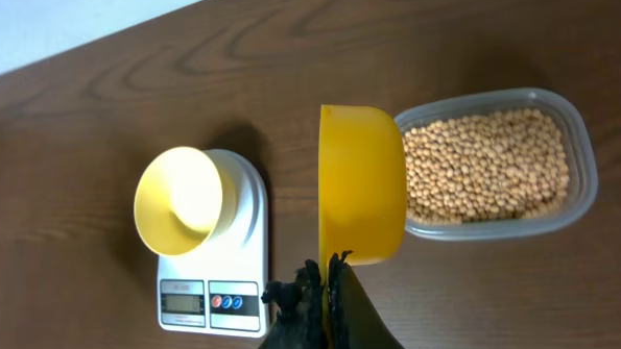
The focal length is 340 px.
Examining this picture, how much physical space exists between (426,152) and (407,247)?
0.344 ft

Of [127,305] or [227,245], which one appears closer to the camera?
[227,245]

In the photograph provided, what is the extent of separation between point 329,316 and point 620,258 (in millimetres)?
345

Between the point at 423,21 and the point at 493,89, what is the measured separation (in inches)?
4.60

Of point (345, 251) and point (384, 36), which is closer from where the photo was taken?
point (345, 251)

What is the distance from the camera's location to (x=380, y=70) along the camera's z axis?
40.2 centimetres

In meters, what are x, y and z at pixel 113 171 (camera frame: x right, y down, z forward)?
(-0.307, -0.005, 0.529)

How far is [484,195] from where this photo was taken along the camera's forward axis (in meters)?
0.288

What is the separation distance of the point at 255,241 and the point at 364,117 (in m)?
0.304

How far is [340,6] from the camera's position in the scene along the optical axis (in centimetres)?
43.8

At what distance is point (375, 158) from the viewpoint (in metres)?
0.107

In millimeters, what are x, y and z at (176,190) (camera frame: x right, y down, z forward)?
(-160, 19, 410)

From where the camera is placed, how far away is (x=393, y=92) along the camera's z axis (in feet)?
1.280

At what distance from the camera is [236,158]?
16.45 inches

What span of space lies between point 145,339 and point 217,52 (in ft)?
1.343

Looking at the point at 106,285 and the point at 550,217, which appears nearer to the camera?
the point at 550,217

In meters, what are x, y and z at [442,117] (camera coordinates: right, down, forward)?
(0.121, -0.053, 0.308)

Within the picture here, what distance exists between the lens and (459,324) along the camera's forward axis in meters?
0.323

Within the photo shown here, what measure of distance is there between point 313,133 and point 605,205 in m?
0.298

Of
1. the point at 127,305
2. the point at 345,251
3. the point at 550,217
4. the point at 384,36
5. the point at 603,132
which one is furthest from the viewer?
the point at 127,305

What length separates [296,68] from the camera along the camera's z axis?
1.455 ft

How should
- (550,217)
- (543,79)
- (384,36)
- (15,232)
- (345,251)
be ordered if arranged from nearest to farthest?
1. (345,251)
2. (550,217)
3. (543,79)
4. (384,36)
5. (15,232)

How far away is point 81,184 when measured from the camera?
55.0 cm
